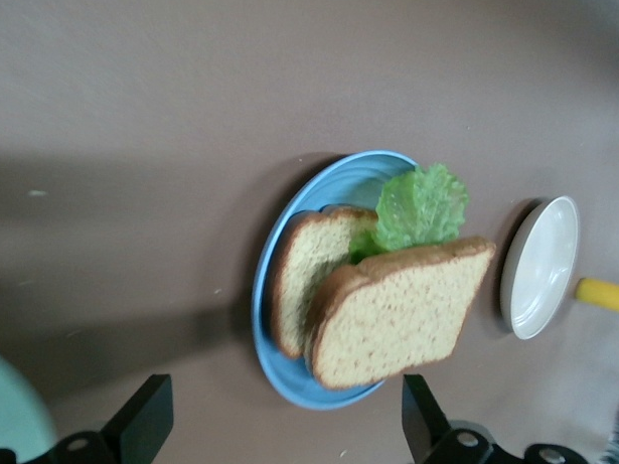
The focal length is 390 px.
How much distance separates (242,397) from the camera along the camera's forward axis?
274 millimetres

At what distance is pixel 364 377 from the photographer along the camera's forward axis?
287 millimetres

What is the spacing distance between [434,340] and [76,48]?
29.6 centimetres

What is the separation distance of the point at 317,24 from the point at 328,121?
0.060 meters

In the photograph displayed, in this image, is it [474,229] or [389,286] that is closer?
[389,286]

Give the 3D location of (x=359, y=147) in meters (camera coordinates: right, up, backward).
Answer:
(0.038, 0.064, -0.295)

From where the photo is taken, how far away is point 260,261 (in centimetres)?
23.4

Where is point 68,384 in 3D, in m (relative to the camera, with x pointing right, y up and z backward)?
(-0.123, -0.078, -0.199)

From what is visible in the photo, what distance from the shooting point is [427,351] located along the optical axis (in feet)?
1.020

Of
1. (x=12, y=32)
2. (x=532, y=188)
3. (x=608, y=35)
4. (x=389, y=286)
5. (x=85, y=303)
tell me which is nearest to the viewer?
(x=12, y=32)

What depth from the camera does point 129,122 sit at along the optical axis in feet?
0.631

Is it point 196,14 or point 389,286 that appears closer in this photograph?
point 196,14

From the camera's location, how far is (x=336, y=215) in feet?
0.868

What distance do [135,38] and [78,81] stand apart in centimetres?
3.4

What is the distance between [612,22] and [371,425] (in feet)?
2.093

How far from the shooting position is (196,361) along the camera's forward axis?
24.5 centimetres

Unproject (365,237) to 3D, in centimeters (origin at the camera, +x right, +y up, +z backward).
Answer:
(4.0, -0.4, -27.4)

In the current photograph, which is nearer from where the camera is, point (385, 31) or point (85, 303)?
point (85, 303)

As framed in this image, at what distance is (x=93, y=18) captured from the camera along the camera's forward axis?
0.174 metres

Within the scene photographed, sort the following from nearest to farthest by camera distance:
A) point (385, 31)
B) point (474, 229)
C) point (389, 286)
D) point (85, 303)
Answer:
1. point (85, 303)
2. point (389, 286)
3. point (385, 31)
4. point (474, 229)

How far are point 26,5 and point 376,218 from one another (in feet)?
0.728

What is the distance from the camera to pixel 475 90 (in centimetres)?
37.3

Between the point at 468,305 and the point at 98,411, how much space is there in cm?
26.1
